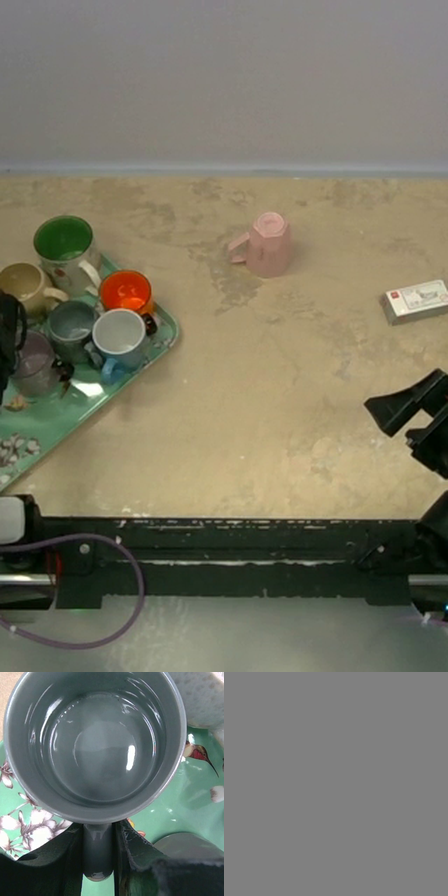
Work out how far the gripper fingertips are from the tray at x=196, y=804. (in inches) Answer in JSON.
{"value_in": 4.2}
